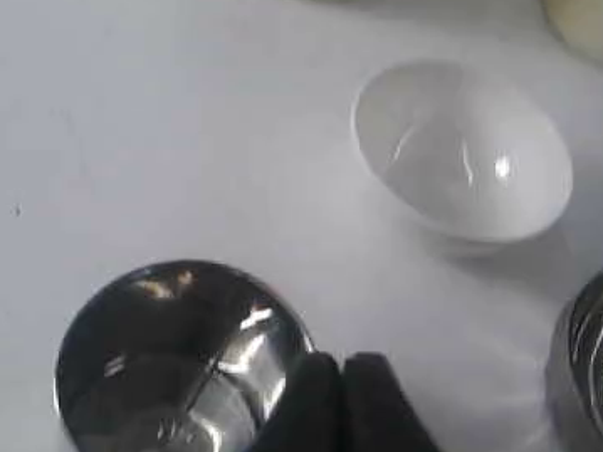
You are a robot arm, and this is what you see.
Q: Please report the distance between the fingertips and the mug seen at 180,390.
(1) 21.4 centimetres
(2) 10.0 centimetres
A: (1) 21.4 centimetres
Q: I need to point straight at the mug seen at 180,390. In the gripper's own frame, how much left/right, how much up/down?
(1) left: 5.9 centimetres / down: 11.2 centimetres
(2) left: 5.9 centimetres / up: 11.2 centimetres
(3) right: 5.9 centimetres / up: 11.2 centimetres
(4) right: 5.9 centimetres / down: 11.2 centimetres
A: (1) left: 5.9 centimetres / down: 11.2 centimetres
